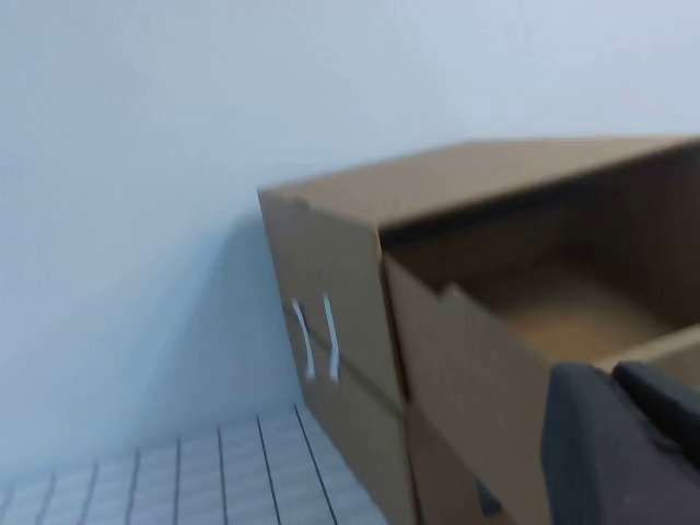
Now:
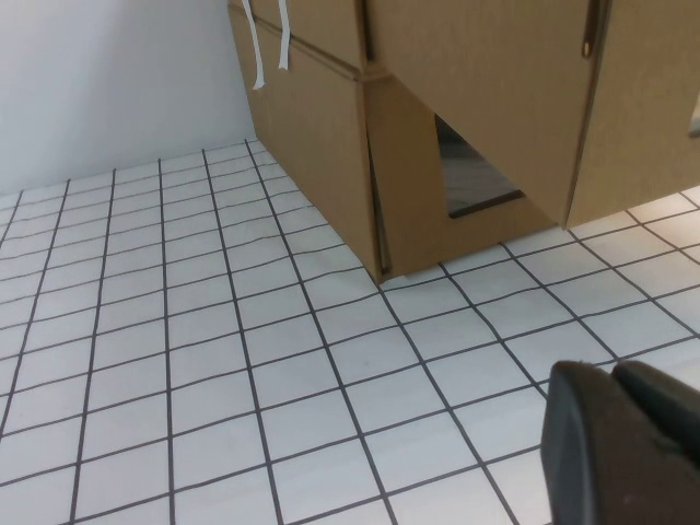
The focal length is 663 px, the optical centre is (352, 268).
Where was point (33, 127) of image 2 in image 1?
[112, 410]
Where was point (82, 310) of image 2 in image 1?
out of view
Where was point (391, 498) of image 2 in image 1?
out of view
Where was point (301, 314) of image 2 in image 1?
out of view
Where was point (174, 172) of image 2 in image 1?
[232, 443]
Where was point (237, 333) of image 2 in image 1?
out of view
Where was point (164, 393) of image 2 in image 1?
out of view
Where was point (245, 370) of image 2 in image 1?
out of view
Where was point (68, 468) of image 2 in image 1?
out of view
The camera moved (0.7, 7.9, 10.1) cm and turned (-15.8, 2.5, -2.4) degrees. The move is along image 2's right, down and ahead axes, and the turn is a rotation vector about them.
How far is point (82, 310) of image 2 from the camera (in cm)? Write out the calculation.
Match in image 1: out of view, so can't triangulate
Estimated depth ≈ 49.1 cm
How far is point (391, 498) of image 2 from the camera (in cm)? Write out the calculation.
Match in image 1: out of view, so can't triangulate
Estimated depth ≈ 30.2 cm
